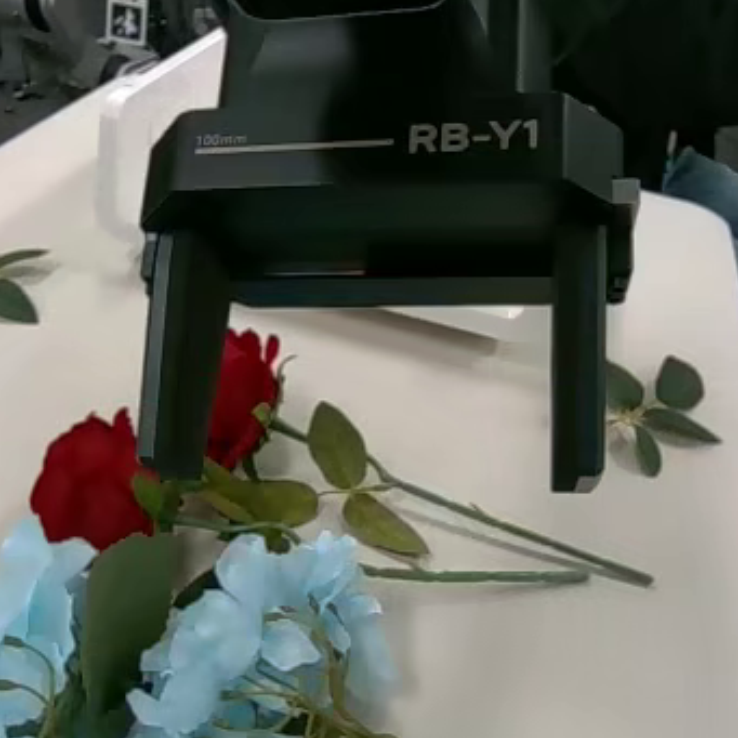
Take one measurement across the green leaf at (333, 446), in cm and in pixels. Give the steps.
Actual size: about 3.6 cm
Endpoints: (313, 457), (360, 434)
Apparent size = sqrt((360 - 313)^2 + (457 - 434)^2) = 52 px
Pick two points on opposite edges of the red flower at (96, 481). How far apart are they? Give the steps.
Actual size: about 5.2 cm
Endpoints: (33, 494), (133, 475)
Apparent size = sqrt((133 - 33)^2 + (494 - 475)^2) = 102 px
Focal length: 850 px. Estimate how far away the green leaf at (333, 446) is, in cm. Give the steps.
Depth = focal length * actual size / apparent size = 850 * 3.6 / 52 = 58.8 cm
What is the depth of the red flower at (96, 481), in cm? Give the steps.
Depth = focal length * actual size / apparent size = 850 * 5.2 / 102 = 43.3 cm
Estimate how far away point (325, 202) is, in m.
0.20
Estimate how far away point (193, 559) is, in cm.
47.1
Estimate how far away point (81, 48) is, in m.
2.11
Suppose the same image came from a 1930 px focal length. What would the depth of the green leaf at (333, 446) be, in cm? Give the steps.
Depth = focal length * actual size / apparent size = 1930 * 3.6 / 52 = 133.6 cm
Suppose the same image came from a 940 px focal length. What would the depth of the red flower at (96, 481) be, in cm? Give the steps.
Depth = focal length * actual size / apparent size = 940 * 5.2 / 102 = 47.9 cm
